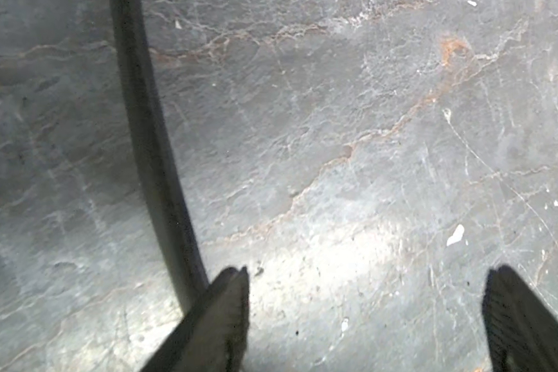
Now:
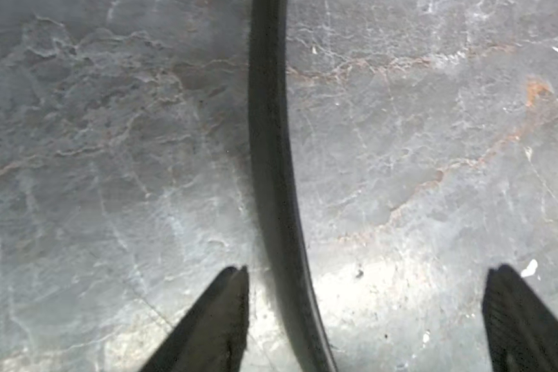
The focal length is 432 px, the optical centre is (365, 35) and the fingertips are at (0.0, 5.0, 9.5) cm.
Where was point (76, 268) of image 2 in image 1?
out of view
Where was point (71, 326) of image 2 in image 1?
out of view
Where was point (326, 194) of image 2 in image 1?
[208, 190]
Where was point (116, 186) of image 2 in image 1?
out of view
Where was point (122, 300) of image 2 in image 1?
out of view
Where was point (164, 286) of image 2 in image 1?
out of view
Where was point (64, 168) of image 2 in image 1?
out of view
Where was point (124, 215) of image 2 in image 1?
out of view
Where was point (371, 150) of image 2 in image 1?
[262, 133]
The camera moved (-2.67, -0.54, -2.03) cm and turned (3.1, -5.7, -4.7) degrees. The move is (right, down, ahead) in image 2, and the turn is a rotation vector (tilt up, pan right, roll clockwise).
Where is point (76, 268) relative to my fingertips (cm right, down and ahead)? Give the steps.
Same point in image 1: out of view, so can't triangulate
Depth ≈ 12.9 cm
Right of the camera ≈ -8.6 cm
Down from the camera ≈ 6.5 cm
Offset = (right, down, depth) - fingertips = (-8.6, 6.5, 12.9) - (0.0, 5.0, 9.5) = (-8.6, 1.5, 3.4) cm
Would closing now pinch that exact spot? no
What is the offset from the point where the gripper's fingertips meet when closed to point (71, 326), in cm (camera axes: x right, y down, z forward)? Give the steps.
Same point in image 1: out of view, so can't triangulate
Depth ≈ 12.8 cm
Right of the camera ≈ -8.7 cm
Down from the camera ≈ 8.1 cm
Offset = (right, down, depth) - fingertips = (-8.7, 8.1, 12.8) - (0.0, 5.0, 9.5) = (-8.7, 3.1, 3.3) cm
Would closing now pinch that exact spot? no
